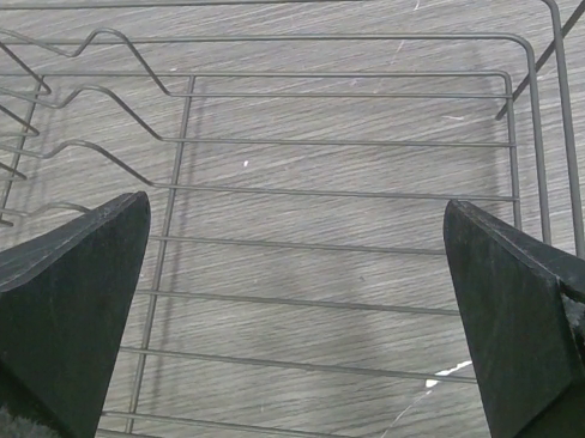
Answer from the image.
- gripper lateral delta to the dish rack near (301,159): Right by 0.2 cm
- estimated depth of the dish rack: 32.3 cm
